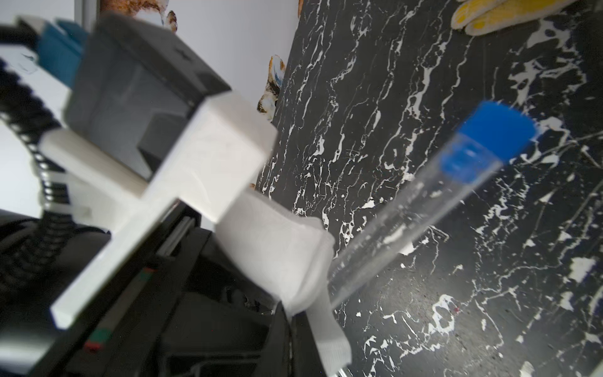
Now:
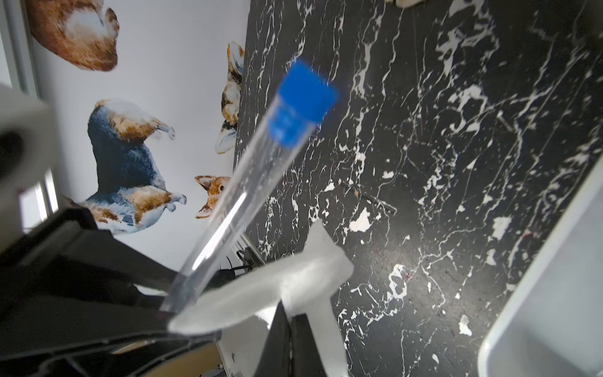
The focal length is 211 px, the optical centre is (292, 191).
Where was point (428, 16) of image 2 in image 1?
[501, 46]
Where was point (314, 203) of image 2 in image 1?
[348, 219]
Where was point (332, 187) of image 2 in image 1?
[371, 204]
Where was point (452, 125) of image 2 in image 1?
[524, 155]
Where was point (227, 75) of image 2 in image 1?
[266, 85]
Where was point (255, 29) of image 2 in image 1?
[301, 45]
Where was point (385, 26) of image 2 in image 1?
[449, 52]
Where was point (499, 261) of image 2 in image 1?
[577, 307]
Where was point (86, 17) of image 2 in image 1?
[150, 16]
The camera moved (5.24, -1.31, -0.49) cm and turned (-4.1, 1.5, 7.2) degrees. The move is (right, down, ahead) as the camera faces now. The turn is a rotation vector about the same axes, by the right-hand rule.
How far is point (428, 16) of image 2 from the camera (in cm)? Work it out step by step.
Match in image 1: (501, 46)
Lens distortion: small, but non-square pixels can throw off triangulation
Depth by eye ≈ 22.3 cm
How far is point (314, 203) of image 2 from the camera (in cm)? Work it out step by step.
Match in image 1: (348, 219)
Lens distortion: small
Without the rotation = (348, 219) rotated by (4.1, -1.5, -7.2) degrees = (344, 197)
Parallax in x = 344 - 314 = 30 px
Pixels from centre = 344 - 292 = 52 px
Depth = (focal length × move right - pixels from centre × move ahead) / parallax = (211 × 5.24 - 52 × (-0.49)) / 30 = (1105.64 - (-25.48)) / 30 = 1131.12 / 30 = 37.7 cm
